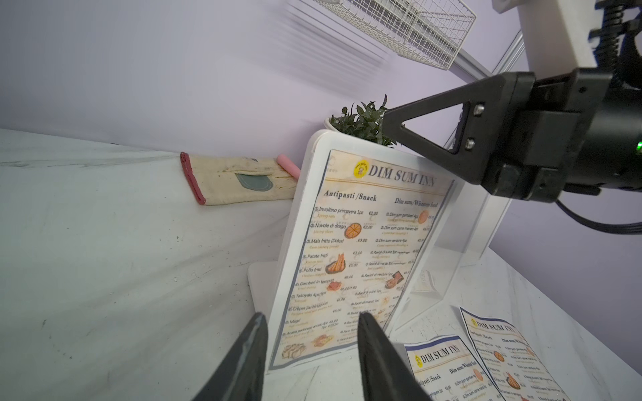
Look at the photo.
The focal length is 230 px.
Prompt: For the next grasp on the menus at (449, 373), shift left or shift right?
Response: Right, judging by the image.

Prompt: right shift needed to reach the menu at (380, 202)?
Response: yes

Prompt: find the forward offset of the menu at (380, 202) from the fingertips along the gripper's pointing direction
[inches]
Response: Still 3.7 inches.

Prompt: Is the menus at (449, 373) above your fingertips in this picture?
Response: No.

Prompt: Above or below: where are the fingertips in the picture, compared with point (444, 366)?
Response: In the picture, the fingertips are above point (444, 366).

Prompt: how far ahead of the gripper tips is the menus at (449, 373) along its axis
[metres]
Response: That'd be 0.100 metres.

